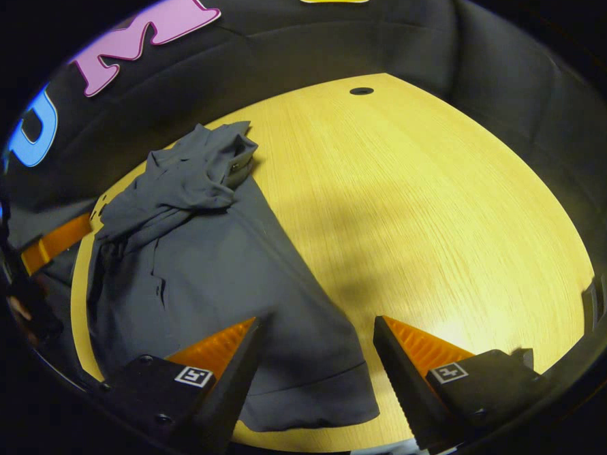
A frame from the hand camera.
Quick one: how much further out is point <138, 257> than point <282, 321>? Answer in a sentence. Compared with point <282, 321>, point <138, 257> is farther from the lens by 109 mm.
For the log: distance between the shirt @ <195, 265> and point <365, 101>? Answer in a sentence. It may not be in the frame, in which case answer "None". Point <365, 101> lies at a distance from the shirt @ <195, 265> of about 432 mm.
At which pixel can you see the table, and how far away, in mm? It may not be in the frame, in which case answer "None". <420, 204>, 205 mm
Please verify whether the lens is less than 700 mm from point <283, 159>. Yes
